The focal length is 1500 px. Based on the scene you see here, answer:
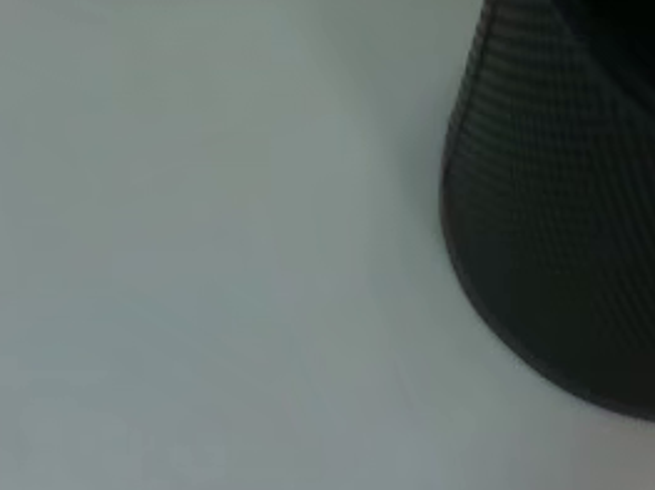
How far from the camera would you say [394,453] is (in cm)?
24.2

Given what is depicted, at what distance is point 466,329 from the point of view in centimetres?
24.9

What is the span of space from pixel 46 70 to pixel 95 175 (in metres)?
0.022

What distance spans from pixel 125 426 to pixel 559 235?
82mm

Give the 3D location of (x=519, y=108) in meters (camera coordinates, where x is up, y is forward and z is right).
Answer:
(0.017, 0.192, 0.024)

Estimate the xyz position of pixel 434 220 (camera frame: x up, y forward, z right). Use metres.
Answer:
(0.004, 0.255, 0.018)

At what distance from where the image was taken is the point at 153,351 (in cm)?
24.6

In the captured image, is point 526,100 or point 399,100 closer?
point 526,100

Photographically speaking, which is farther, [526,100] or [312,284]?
[312,284]

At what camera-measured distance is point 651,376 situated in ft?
0.735

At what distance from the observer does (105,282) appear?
0.250 metres

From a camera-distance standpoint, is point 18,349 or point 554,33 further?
point 18,349

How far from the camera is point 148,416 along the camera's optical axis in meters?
0.243

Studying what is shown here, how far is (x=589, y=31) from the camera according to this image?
159mm

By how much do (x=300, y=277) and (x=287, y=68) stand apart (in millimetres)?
39

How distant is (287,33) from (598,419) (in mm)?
86

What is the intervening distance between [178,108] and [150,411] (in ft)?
0.176

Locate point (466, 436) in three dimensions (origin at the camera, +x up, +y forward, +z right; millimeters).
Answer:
(-31, 243, 22)

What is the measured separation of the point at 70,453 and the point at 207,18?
0.264 ft

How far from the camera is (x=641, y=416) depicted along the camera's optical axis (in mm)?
243

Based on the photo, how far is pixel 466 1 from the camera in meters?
0.269
